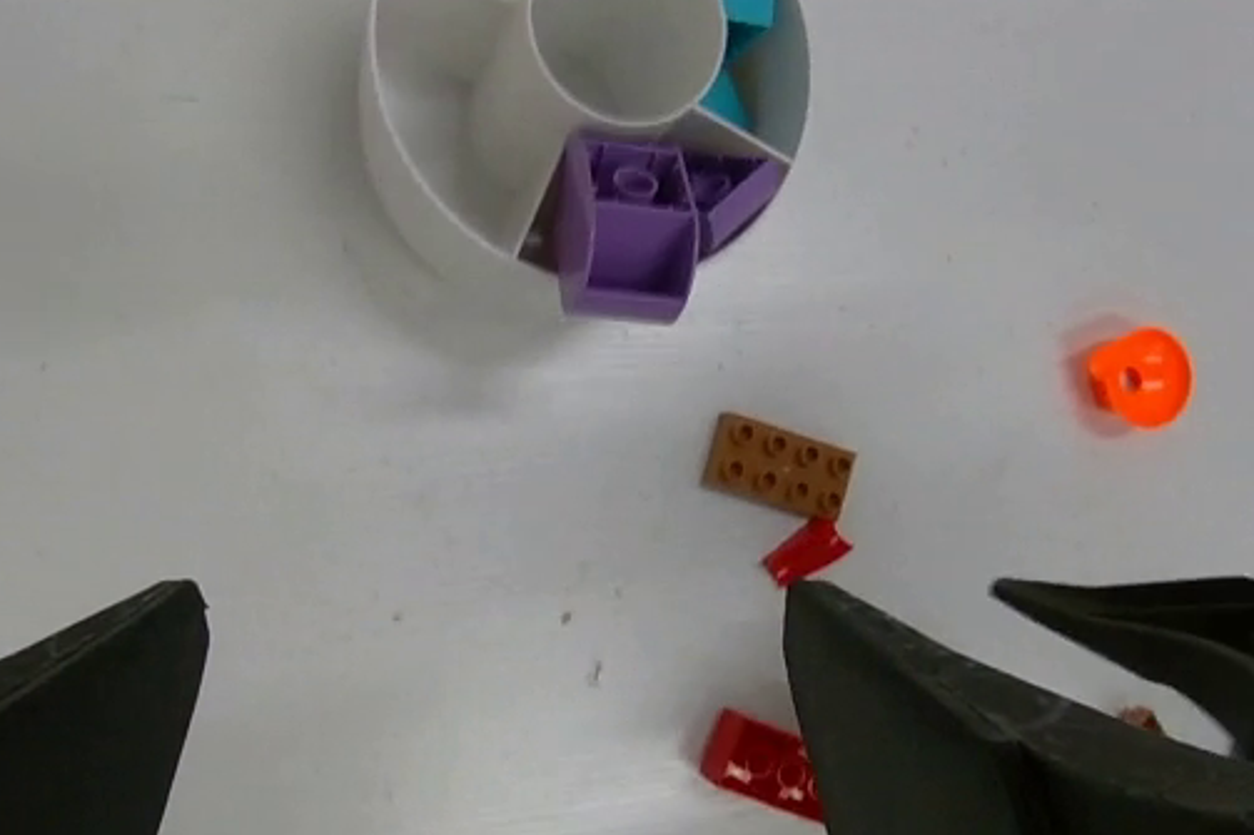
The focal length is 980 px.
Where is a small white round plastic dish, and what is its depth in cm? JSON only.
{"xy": [544, 8], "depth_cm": 29.9}
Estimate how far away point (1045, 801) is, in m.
0.08
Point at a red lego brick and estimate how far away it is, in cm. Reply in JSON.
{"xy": [754, 756], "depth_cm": 41.0}
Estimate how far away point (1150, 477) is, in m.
0.48
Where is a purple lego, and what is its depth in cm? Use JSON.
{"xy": [627, 233], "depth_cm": 27.6}
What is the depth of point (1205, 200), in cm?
47.9
